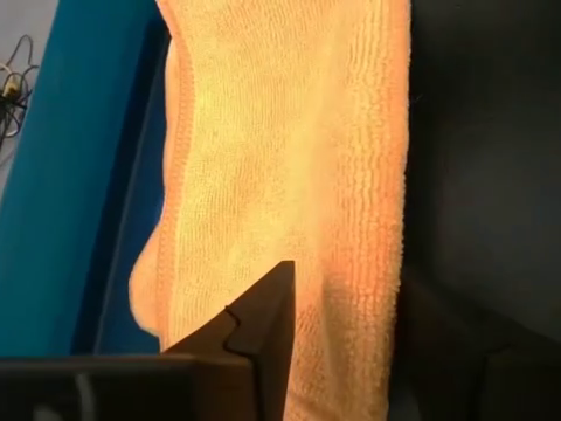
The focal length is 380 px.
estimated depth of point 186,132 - 7in
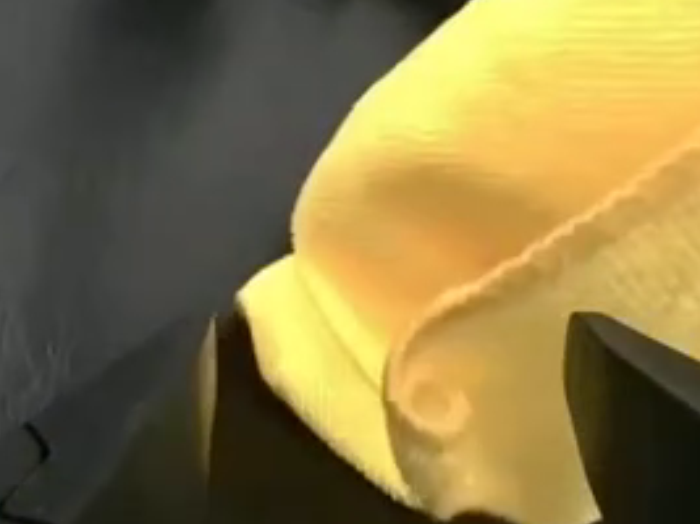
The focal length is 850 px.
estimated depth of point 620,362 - 4in
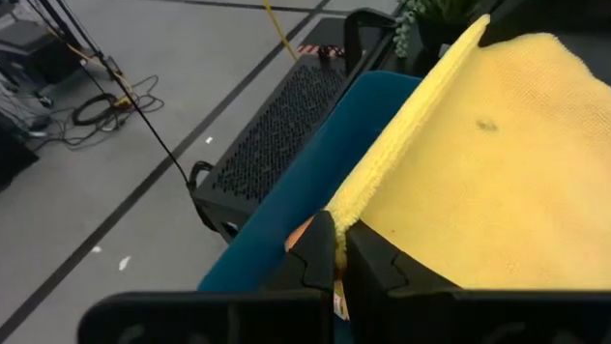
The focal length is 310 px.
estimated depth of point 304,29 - 92in
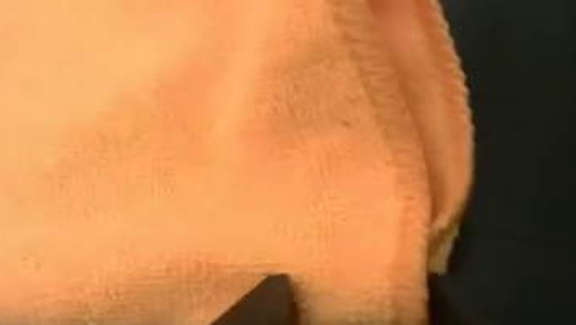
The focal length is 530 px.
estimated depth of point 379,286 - 4in
